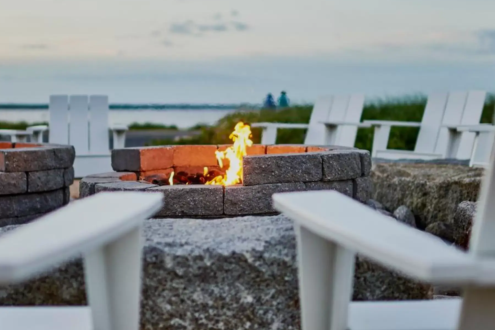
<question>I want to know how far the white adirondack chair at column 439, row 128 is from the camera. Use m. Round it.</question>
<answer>5.0 m.</answer>
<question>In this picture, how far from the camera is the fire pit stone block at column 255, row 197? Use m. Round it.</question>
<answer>2.9 m.</answer>
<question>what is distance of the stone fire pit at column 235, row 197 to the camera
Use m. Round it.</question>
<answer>2.8 m.</answer>
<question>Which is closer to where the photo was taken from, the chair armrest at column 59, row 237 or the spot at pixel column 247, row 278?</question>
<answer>The chair armrest at column 59, row 237.</answer>
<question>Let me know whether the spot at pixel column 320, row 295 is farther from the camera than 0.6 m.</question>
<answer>Yes.</answer>
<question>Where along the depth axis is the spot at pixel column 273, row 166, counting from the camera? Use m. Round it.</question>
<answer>2.9 m.</answer>
